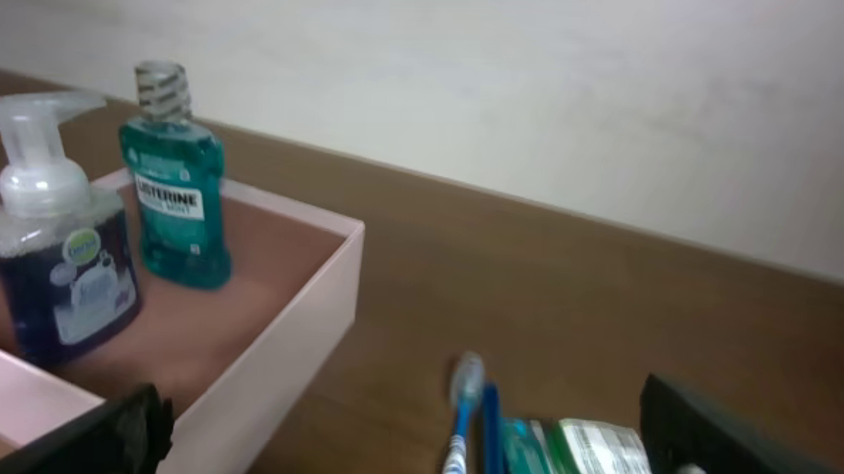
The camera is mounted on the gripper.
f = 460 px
viewer distance to the teal mouthwash bottle at (169, 148) (mm):
315
the teal mouthwash bottle at (169, 148) L/R of the gripper:
left
end effector approach distance the smaller bottle at (50, 239) (mm):
167
sideways alignment to the smaller bottle at (50, 239) (mm; use signs: + is right):
-195
